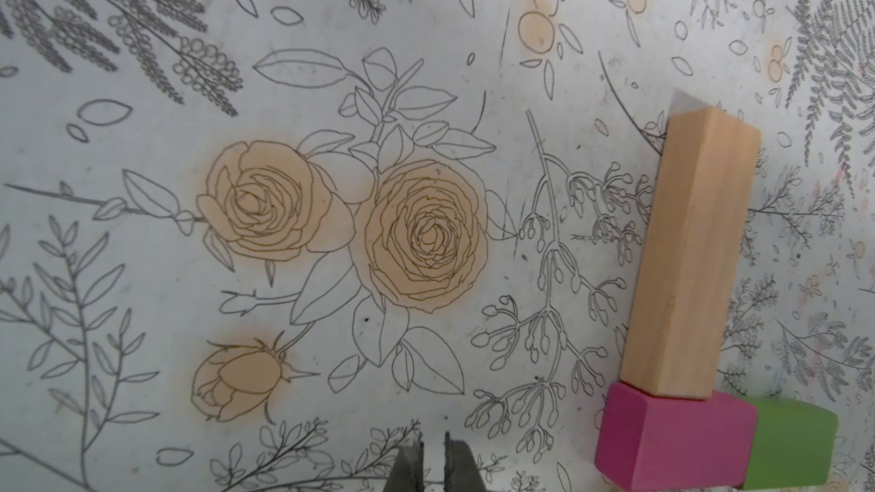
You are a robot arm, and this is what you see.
[request] Side offset from my fingertips to the pink block @ (675, 454)? (in inches)
[reply] 3.2 in to the right, approximately.
[request] What direction, left or right, puts the gripper in line with the tan block @ (689, 263)?
[reply] right
[request] Is the green block @ (791, 445) at a distance of less than 9.6 in from the tips of the gripper fingers?
[reply] Yes
[request] How far forward until the jaws are level with the pink block @ (675, 454)? (in inches)
[reply] It's 0.8 in.
[request] How far past the fingertips, in the pointing direction, is the tan block @ (689, 263)? (in inches)
[reply] About 1.8 in.
